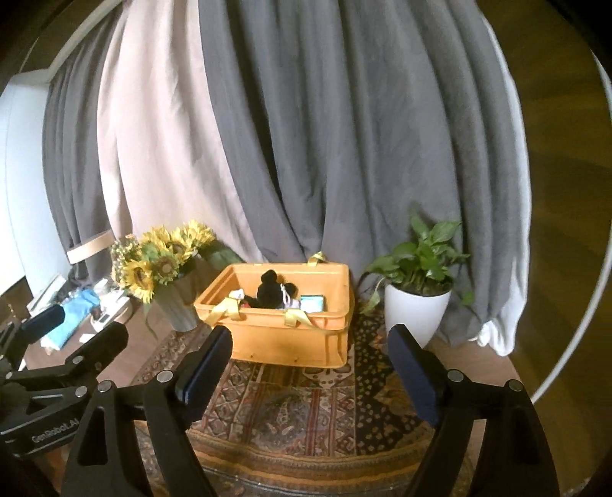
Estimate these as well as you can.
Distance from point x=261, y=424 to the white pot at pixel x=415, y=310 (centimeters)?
about 34.0cm
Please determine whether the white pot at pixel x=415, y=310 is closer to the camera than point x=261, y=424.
no
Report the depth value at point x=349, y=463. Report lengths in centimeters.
about 25.1cm
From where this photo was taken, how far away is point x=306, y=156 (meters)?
about 0.480m
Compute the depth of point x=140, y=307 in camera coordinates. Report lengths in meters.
about 0.654m
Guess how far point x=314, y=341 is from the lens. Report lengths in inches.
about 16.3in
